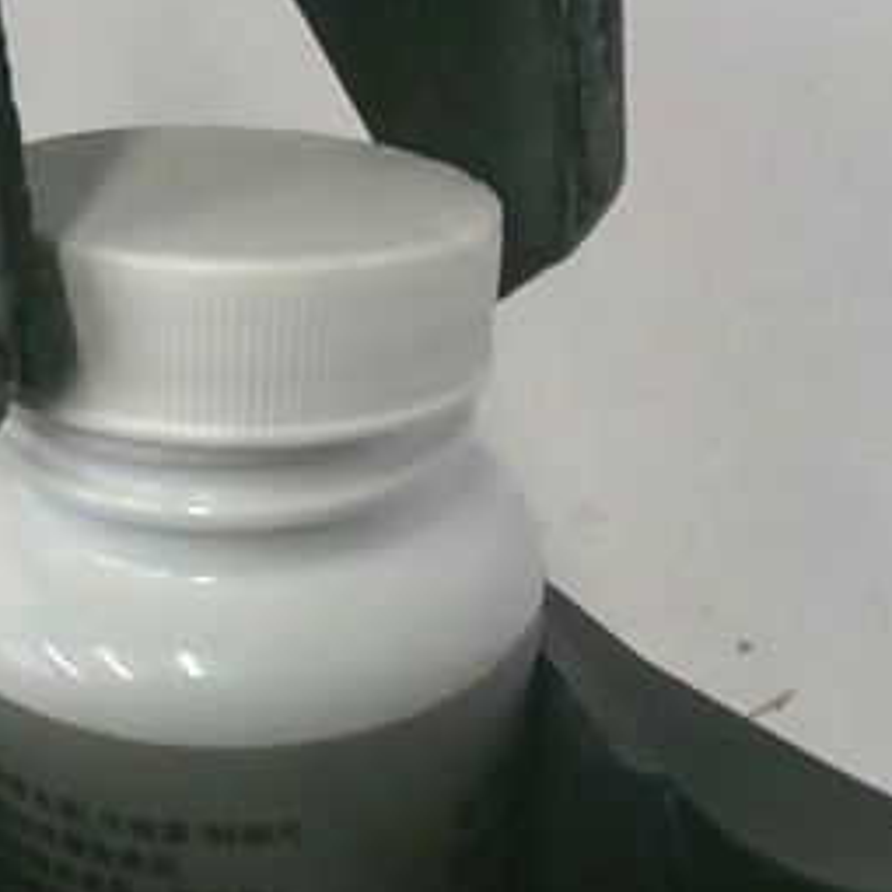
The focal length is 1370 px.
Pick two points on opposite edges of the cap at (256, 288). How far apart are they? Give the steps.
Real span ≈ 3.0 cm
Edge pixels: (66, 285), (496, 292)
Span in pixels = √((496 - 66)² + (292 - 285)²) = 430 px
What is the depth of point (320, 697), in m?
0.09
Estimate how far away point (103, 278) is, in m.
0.09
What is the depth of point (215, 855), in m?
0.10
